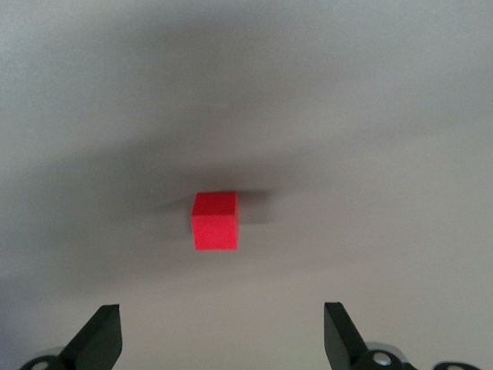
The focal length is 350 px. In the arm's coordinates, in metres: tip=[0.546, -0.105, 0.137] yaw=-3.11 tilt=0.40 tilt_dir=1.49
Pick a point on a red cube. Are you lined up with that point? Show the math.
Red cube: pixel (214, 209)
Spot straight below the gripper: (238, 172)
Gap right in the image ≈ -0.018 m
Gap up in the image ≈ -0.021 m
Image right, in the arm's axes = (cos(yaw), sin(yaw)) = (cos(-3.11), sin(-3.11)) = (-1.000, -0.032)
Image up, in the arm's axes = (-sin(yaw), cos(yaw)) = (0.032, -1.000)
Move = gap right × image right + gap up × image up = -0.018 × (-1.000, -0.032) + (-0.021) × (0.032, -1.000) = (0.017, 0.022) m
Goal = tip + move = (0.546, -0.105) + (0.017, 0.022) = (0.563, -0.083) m
Distance to move = √(0.017² + 0.022²) = 0.028 m
Lined up (within 0.02 m)? 0.028 ≥ 0.02, so no
